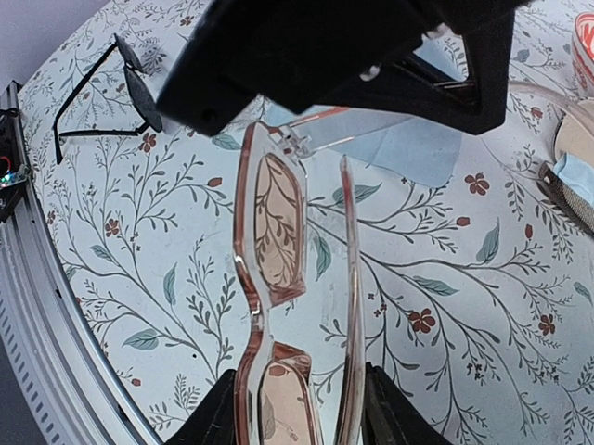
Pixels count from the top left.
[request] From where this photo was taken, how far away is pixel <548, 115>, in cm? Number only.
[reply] 18.9
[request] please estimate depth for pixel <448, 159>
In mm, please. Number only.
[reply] 193
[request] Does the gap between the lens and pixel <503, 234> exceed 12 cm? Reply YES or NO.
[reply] YES
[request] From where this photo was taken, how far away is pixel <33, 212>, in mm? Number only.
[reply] 251
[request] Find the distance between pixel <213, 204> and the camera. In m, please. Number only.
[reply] 0.213
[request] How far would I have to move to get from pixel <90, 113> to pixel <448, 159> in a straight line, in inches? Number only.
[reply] 13.4
